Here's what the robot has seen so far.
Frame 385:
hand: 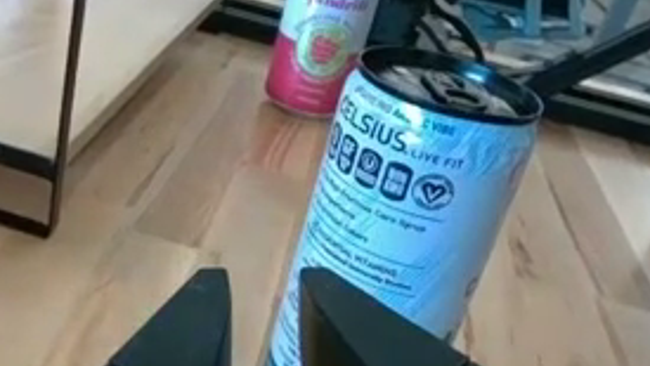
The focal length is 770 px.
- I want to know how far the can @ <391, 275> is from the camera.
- The can @ <391, 275> sits about 228mm away.
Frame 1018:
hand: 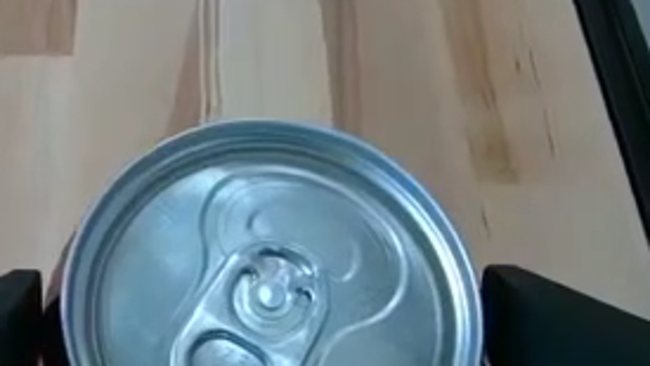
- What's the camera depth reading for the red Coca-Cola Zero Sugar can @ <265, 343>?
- Its depth is about 101mm.
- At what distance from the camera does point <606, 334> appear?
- 88mm, roughly.
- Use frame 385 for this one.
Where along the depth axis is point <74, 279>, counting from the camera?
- Somewhere near 353mm.
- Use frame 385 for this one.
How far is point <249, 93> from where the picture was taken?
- The depth is 628mm.
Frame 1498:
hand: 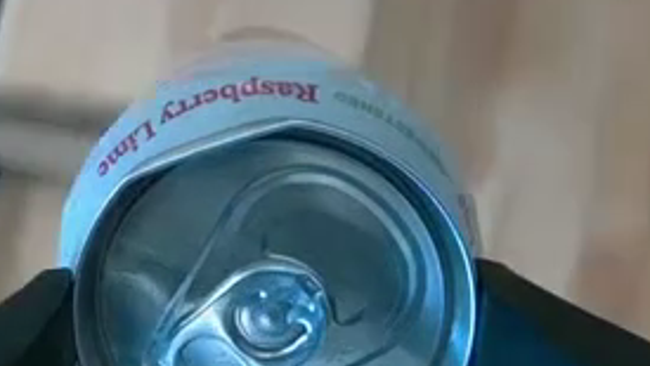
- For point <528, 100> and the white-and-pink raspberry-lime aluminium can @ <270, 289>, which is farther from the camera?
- Point <528, 100> is further.
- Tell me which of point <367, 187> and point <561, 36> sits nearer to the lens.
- Point <367, 187> is nearer the lens.
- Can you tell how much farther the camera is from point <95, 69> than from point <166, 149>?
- It's 293mm farther away.
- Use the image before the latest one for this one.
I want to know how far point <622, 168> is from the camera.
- About 277mm.
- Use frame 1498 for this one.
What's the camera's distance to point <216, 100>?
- Depth: 100mm.
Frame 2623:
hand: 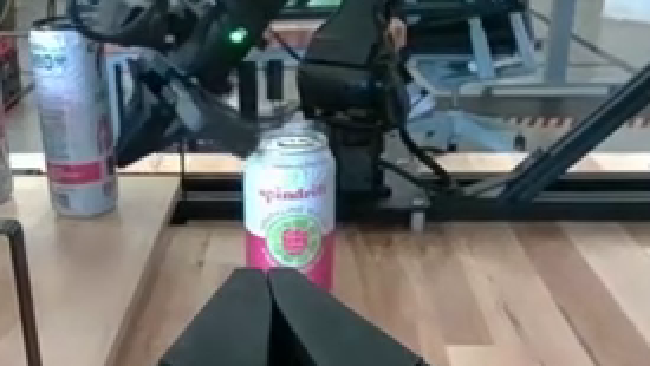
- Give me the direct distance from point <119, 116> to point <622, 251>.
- approx 433mm
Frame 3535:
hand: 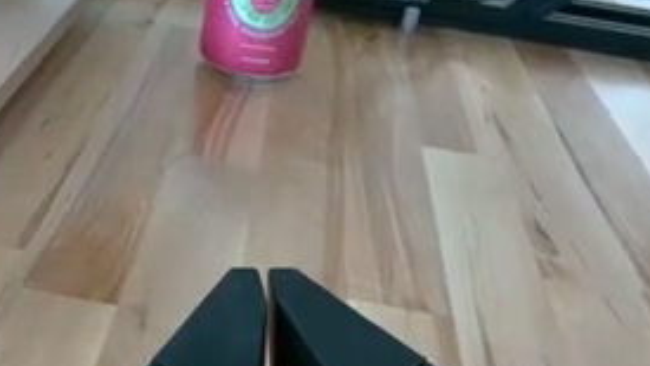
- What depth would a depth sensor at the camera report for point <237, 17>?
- 447mm or so.
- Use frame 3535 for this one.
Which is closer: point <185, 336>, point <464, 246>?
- Closer: point <185, 336>
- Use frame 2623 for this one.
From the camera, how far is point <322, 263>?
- It's about 566mm away.
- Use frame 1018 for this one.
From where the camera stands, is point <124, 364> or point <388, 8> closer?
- Point <124, 364>.
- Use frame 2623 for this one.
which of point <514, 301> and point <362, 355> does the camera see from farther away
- It's point <514, 301>.
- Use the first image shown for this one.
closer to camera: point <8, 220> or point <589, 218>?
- Point <8, 220> is the nearer one.
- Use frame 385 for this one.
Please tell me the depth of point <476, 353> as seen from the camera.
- Around 397mm.
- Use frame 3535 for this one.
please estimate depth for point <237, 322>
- 85mm.
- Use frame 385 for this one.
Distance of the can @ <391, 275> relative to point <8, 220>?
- Roughly 236mm.
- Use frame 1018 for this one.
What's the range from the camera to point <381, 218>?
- I'd estimate 111mm.
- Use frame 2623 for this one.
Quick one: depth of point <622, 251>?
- Maybe 677mm.
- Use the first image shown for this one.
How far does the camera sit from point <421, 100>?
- Approximately 214mm.
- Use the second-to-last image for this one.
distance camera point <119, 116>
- The depth is 633mm.
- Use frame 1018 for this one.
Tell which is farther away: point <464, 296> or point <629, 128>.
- That's point <629, 128>.
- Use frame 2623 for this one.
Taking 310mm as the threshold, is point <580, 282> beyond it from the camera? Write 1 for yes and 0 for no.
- 1
